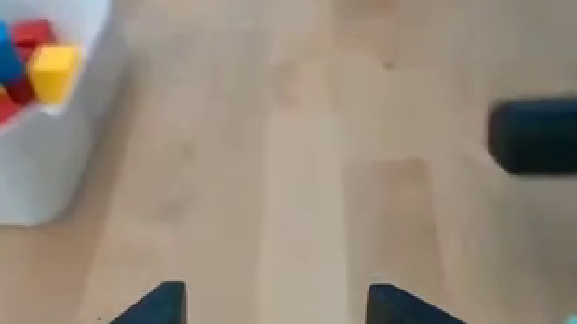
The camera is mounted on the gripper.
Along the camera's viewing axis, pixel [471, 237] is 12.8 inches out.
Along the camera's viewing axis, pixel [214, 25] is 19.4 inches out.
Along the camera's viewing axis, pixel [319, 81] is 16.9 inches out.
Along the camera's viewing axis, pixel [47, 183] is 13.3 inches out.
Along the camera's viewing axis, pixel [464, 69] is 16.7 inches out.
